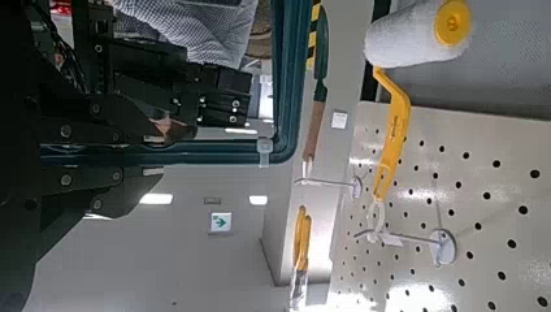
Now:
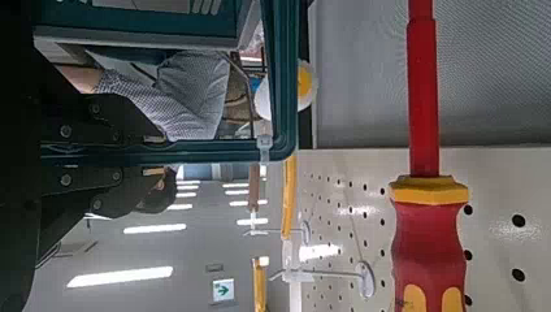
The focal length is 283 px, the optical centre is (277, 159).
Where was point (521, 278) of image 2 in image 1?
out of view
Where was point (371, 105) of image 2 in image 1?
[482, 63]
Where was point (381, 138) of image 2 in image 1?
[489, 103]
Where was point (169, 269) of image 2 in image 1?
[169, 197]
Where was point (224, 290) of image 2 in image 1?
[221, 222]
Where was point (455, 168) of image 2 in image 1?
out of view
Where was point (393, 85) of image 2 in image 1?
[530, 41]
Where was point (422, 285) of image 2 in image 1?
out of view
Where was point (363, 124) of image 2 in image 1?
[462, 83]
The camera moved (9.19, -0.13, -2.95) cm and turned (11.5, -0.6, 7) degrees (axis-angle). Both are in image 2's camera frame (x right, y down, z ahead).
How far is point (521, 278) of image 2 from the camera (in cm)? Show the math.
In image 1: out of view, so can't triangulate
Depth ≈ 14.8 cm
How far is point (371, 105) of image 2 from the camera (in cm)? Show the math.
In image 1: (482, 63)
Lens distortion: small
Without the rotation = (482, 63) rotated by (-11.5, 0.6, -7) degrees = (466, 100)
Parallax in x = 466 − 371 = 95 px
Pixels from centre = 466 − 277 = 189 px
Depth = (focal length × move right − pixels from centre × move ahead) ÷ parallax = (283 × 9.19 − 189 × (-2.95)) ÷ 95 = (2600.77 − (-557.55)) ÷ 95 = 3158.32 ÷ 95 = 33.2 cm
